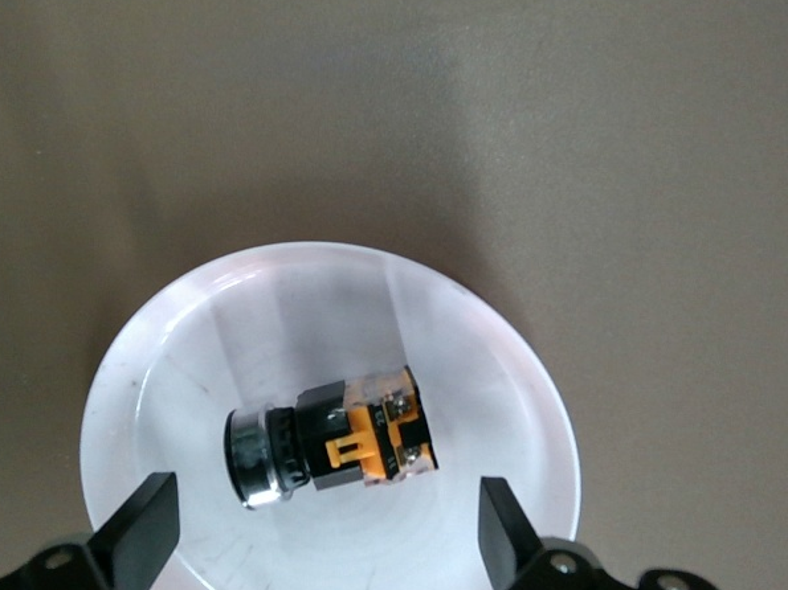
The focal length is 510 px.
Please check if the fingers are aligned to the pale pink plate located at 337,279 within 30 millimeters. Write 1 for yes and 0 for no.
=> 0
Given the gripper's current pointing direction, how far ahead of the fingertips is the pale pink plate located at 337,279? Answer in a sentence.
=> The remaining forward travel before the fingers are even with the pale pink plate located at 337,279 is 2.8 centimeters.
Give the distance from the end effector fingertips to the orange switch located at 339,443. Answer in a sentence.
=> The gap between the jaw tips and the orange switch located at 339,443 is about 1.6 centimeters.
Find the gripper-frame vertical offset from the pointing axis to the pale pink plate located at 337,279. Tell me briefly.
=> The gripper should go 6.5 centimeters up.
